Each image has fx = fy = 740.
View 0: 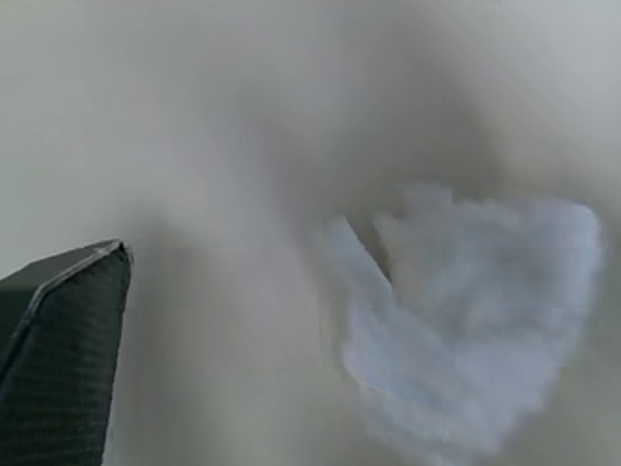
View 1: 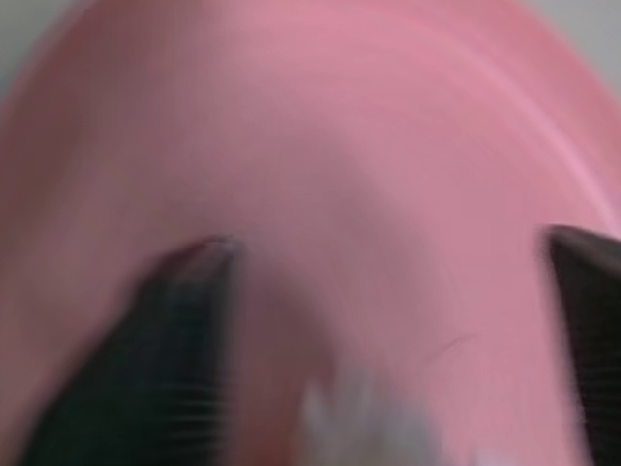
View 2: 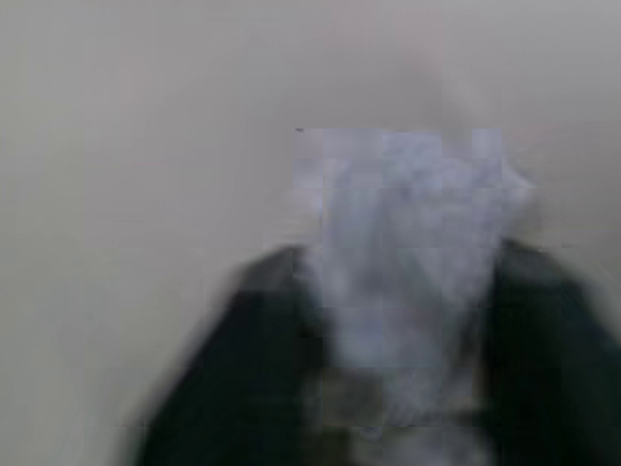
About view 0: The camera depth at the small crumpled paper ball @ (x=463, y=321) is one hundred twenty-nine millimetres.
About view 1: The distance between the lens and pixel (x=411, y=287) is one hundred sixty-seven millimetres.
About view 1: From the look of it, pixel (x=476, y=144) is one hundred ninety-eight millimetres from the camera.
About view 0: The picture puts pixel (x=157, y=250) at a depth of one hundred twenty-five millimetres.
